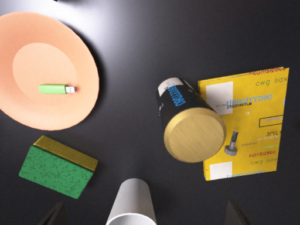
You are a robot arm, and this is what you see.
Give the along-axis distance from the fingertip plane to the plug.

17.6cm

Would you say the bolt is less than 40cm from the gripper's fingertips?

yes

Based on the wrist camera, what up or down move of the end effector aligns it with the can?

up: 2.5cm

For alignment with the plug, is a left correction of the hand required?

yes

How should the jaws travel relative to themselves to get to the plate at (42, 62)?

left: 14.3cm / up: 6.2cm / forward: 18.9cm

